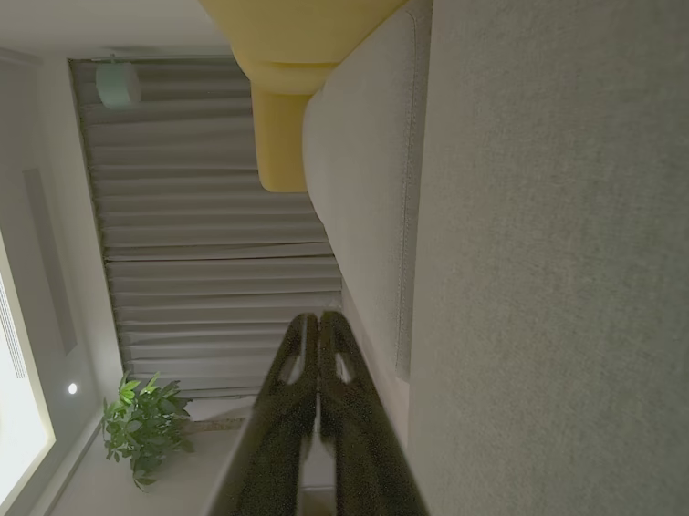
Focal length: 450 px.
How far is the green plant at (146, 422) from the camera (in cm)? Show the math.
Real size ≈ 73.1 cm
Opposite edges: (145, 385), (150, 483)
Apparent size = √((150 − 145)² + (483 − 385)²) = 98 px
Depth = focal length × real size / apparent size = 450 × 73.1 / 98 = 335.7 cm
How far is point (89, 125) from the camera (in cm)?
347.6
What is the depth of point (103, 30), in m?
2.362
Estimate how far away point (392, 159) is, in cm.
60.8
